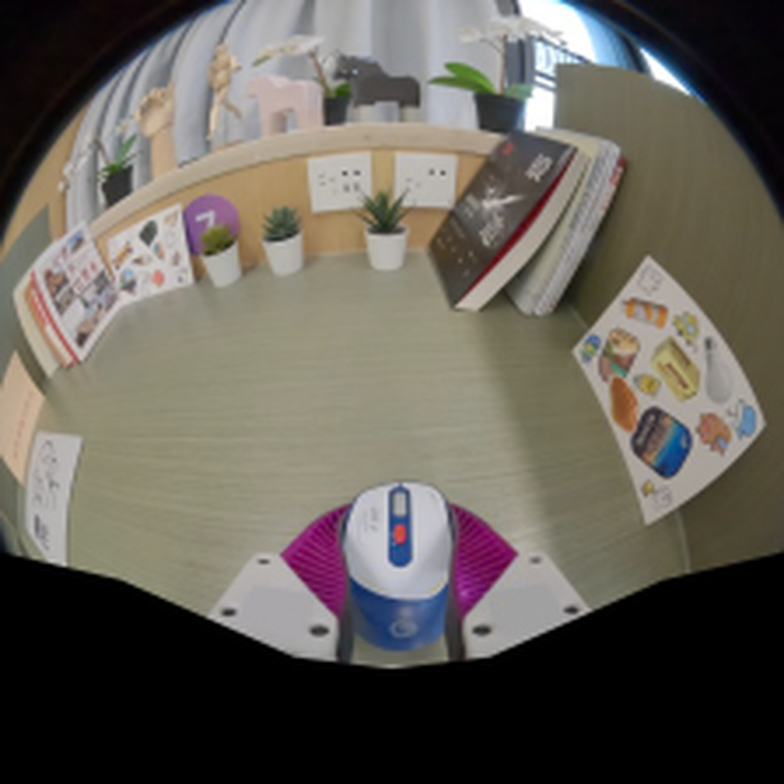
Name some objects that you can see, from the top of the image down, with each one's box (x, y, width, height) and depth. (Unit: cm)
black hardcover book: [430, 130, 144, 178], 25.7 cm
white power outlet: [308, 154, 63, 60], 34.9 cm
white power outlet: [396, 154, 62, 56], 35.5 cm
small potted succulent: [357, 189, 53, 81], 35.9 cm
purple round disc: [182, 196, 56, 60], 34.5 cm
small potted succulent: [262, 206, 42, 70], 36.4 cm
small potted succulent: [200, 224, 42, 63], 36.3 cm

